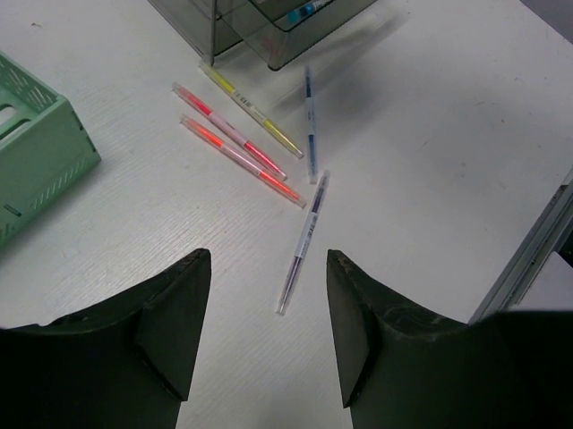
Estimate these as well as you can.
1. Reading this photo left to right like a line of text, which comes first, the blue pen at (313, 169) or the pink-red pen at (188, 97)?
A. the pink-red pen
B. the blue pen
A. the pink-red pen
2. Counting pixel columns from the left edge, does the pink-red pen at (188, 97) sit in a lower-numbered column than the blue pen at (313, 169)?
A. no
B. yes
B. yes
